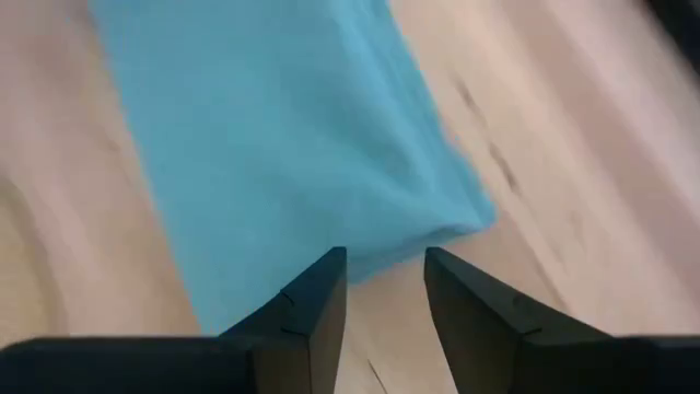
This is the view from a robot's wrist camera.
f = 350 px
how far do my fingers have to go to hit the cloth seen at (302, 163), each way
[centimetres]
3.3 to the left / 1.6 up / 5.7 forward
